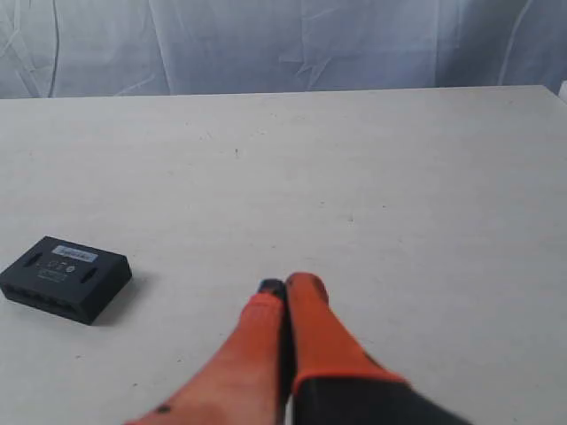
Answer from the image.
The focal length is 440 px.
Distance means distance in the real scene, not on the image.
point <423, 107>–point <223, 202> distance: 324 mm
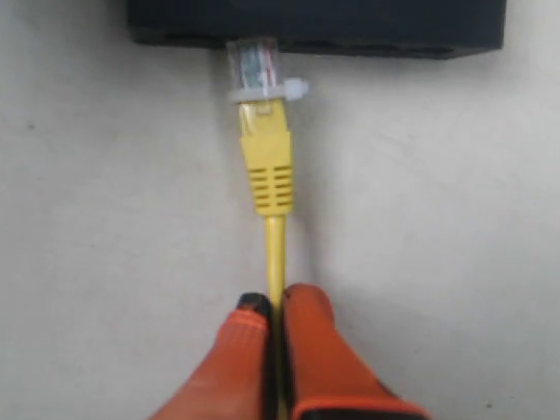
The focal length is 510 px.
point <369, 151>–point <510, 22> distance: 53 mm
